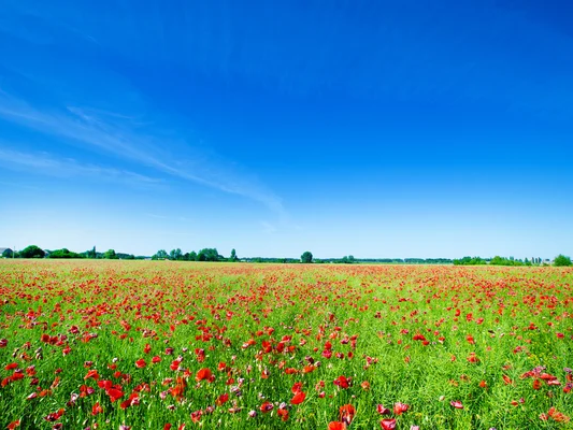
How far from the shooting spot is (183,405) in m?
2.88

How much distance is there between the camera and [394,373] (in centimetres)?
354

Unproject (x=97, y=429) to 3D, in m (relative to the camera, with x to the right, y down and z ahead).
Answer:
(-1.71, 1.96, 2.67)

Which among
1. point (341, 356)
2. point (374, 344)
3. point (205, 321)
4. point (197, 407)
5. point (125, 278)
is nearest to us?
point (197, 407)

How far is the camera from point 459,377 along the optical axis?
334 centimetres

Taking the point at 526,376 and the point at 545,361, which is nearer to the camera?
the point at 526,376

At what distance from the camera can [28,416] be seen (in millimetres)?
2940

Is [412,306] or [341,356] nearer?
[341,356]

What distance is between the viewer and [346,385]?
103 inches

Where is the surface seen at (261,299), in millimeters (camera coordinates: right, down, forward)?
(-736, 2606, 8820)

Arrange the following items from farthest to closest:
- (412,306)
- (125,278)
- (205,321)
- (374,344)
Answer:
(125,278), (412,306), (205,321), (374,344)

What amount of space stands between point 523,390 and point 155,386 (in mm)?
4089

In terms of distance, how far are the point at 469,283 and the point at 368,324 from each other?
833 cm

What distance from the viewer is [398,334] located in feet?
17.2

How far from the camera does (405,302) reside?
833 cm

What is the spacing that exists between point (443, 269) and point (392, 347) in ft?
74.2

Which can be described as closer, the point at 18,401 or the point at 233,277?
the point at 18,401

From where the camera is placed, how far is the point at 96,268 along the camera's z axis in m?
25.7

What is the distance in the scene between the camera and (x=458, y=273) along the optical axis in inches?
686

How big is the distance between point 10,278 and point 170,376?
15.4m

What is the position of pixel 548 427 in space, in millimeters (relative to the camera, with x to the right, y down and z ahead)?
(2361, 1919, 2523)

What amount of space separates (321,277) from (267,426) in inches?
537

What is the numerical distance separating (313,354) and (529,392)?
260cm
